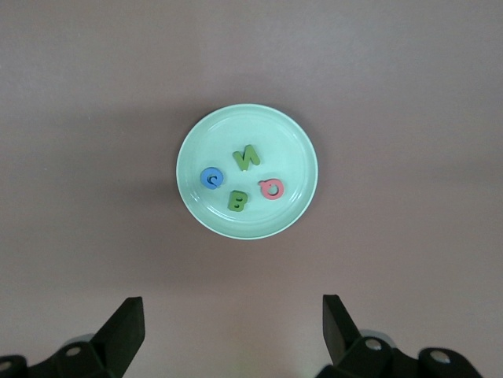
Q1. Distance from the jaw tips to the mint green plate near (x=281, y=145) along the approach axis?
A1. 0.282 metres.

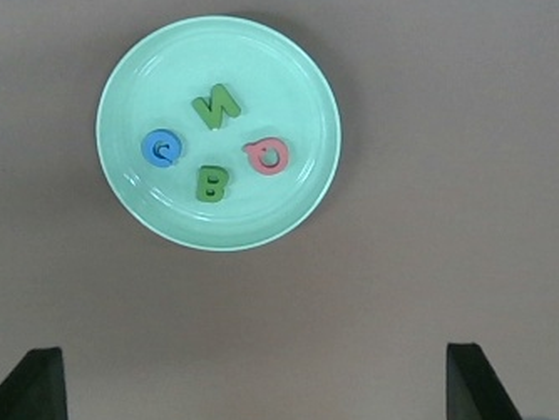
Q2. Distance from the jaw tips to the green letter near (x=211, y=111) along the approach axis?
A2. 0.382 metres.

